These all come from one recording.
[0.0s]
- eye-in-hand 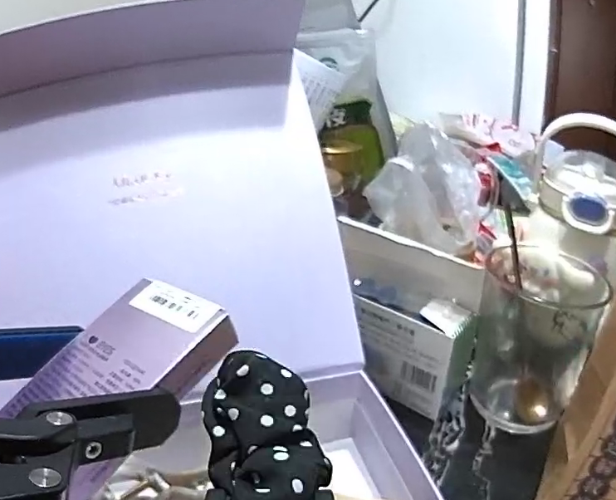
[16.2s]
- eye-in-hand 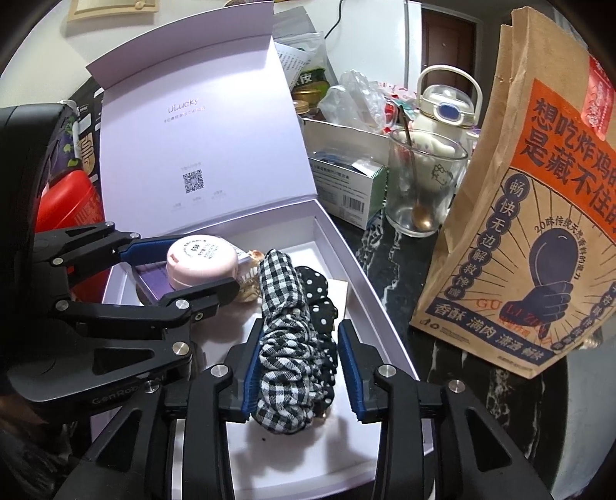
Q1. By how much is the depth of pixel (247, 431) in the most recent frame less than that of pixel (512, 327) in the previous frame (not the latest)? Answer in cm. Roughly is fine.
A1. 17 centimeters

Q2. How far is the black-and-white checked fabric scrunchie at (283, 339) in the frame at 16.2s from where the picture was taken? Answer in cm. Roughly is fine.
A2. 10 centimeters

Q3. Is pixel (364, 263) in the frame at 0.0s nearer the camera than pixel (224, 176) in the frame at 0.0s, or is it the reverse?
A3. Pixel (224, 176) in the frame at 0.0s

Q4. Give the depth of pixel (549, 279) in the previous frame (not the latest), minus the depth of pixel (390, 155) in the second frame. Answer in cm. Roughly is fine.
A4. 13 centimeters

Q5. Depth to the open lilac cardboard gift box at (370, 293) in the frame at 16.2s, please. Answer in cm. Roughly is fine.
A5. 15 centimeters

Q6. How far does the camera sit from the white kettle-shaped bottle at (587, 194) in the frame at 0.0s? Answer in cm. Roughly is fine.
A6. 34 centimeters

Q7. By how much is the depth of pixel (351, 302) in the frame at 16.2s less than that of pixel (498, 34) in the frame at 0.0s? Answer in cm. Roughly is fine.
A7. 62 centimeters

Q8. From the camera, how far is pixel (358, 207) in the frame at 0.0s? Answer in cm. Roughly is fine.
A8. 46 centimeters

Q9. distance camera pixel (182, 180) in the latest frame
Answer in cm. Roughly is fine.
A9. 20 centimeters

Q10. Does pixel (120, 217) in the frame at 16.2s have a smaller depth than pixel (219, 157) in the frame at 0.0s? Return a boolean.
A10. True

